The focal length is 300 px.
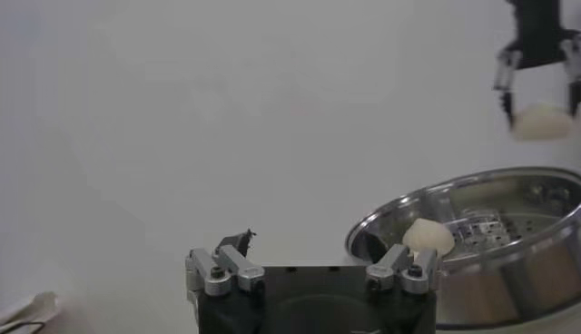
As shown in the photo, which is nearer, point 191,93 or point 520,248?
point 520,248

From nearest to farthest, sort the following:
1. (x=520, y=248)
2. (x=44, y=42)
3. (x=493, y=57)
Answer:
1. (x=520, y=248)
2. (x=44, y=42)
3. (x=493, y=57)

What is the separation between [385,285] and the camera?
0.166 m

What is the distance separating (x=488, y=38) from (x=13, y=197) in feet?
3.735

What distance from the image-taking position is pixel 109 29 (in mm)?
626

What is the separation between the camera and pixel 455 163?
28.63 inches

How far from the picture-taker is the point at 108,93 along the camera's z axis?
63.3 centimetres

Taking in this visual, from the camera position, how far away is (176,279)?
2.202 feet

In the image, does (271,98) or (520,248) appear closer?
(520,248)

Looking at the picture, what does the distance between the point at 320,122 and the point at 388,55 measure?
0.225 m

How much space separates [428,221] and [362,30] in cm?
45.7

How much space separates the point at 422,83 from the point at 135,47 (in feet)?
2.137

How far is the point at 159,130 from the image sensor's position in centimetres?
64.8

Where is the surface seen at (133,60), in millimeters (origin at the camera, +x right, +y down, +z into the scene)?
(-339, -231, 635)

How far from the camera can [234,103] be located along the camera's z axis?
0.661 metres

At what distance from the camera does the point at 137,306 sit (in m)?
0.664

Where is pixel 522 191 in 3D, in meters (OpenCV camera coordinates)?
(0.342, 0.035, 0.438)

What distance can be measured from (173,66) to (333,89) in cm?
35.5

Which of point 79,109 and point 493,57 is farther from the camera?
point 493,57

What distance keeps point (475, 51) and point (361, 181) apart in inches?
16.62

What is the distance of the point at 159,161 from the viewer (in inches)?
25.69

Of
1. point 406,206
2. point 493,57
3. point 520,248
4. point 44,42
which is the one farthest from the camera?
point 493,57

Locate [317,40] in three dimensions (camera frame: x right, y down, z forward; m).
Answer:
(0.057, -0.288, 0.672)
